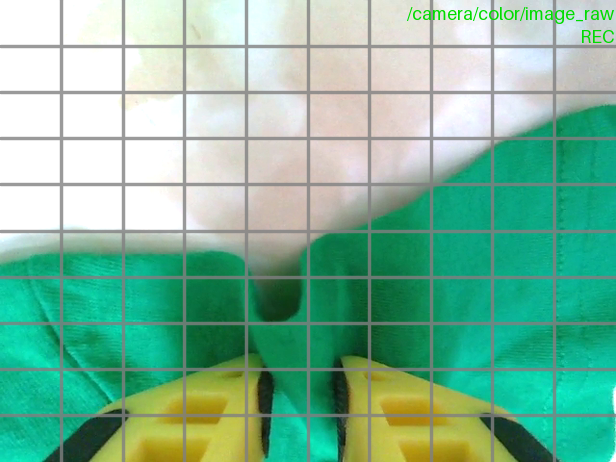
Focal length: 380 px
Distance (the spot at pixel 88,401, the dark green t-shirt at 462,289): 8.8 centimeters
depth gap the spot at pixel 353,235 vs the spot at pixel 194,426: 2.3 centimeters
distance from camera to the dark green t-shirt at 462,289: 8.9 centimeters
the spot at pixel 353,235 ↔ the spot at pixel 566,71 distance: 6.0 centimeters
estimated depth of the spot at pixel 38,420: 8.0 centimeters
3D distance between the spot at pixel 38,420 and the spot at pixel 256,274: 5.6 centimeters
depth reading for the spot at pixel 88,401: 8.1 centimeters
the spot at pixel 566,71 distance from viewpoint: 8.3 centimeters
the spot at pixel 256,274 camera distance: 8.5 centimeters
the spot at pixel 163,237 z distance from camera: 7.9 centimeters
